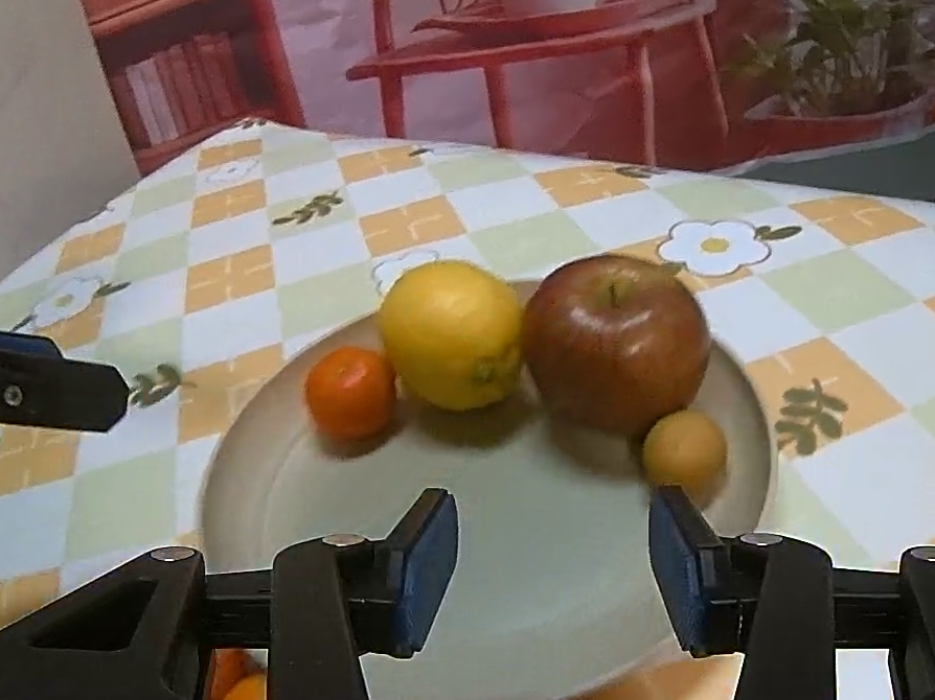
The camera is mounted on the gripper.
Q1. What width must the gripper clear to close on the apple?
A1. 64 millimeters

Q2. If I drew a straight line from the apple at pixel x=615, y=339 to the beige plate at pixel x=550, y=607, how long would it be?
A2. 87 millimeters

